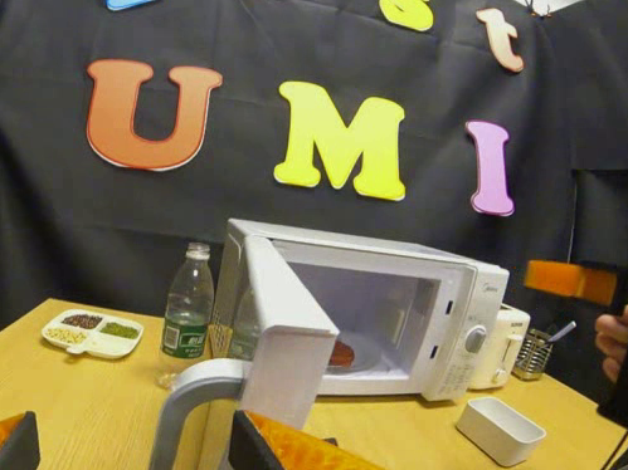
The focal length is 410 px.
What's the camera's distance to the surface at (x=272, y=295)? 17.6 cm
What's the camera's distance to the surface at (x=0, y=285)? 66.9 cm
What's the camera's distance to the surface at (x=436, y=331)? 55.3 cm
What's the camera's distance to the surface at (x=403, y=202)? 101.6 cm
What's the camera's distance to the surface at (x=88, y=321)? 56.1 cm
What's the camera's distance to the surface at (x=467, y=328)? 53.7 cm
